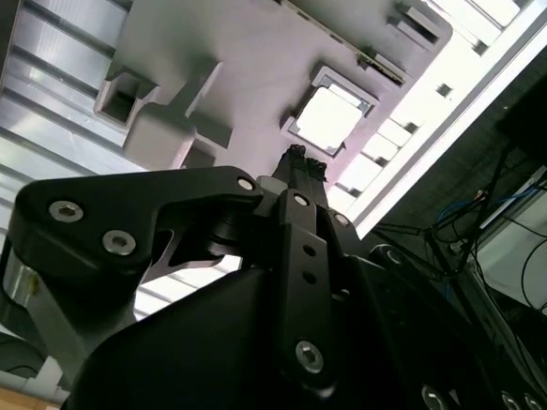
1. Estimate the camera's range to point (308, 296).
7.9 cm
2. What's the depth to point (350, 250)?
11.3 cm
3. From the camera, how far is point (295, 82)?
30.2 cm
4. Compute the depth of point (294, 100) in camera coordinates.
31.0 cm
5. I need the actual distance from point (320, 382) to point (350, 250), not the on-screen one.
5.5 cm
